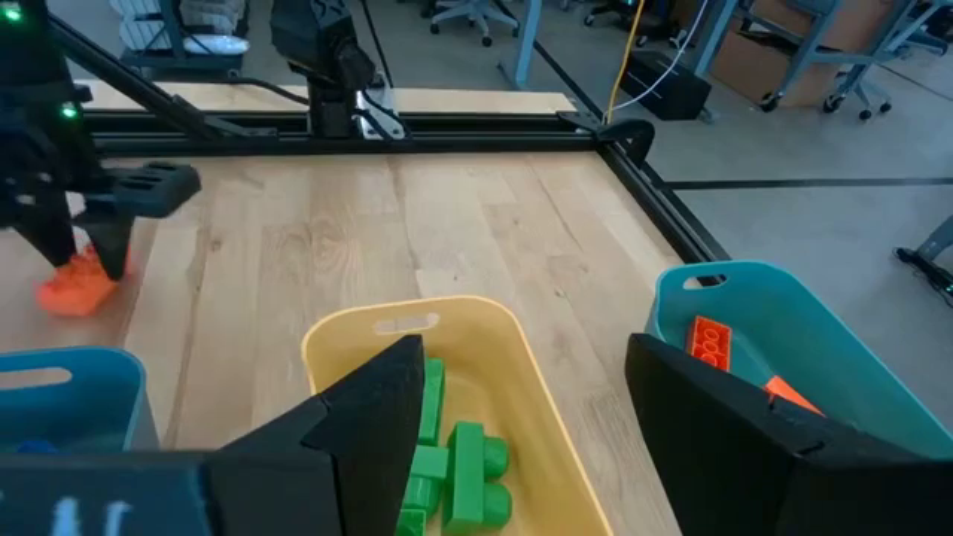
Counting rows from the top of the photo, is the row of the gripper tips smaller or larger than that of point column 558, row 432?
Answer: Smaller.
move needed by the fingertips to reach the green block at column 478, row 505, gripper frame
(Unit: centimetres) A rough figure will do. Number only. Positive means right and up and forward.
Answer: [-1, -18, 12]
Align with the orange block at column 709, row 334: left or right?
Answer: right
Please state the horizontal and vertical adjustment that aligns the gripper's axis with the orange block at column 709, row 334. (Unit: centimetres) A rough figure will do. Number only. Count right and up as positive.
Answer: [19, -14]
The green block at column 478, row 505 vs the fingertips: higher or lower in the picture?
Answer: Lower.
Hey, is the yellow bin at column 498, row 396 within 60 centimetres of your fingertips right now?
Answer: Yep.
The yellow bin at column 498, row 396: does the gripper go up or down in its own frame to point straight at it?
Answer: down
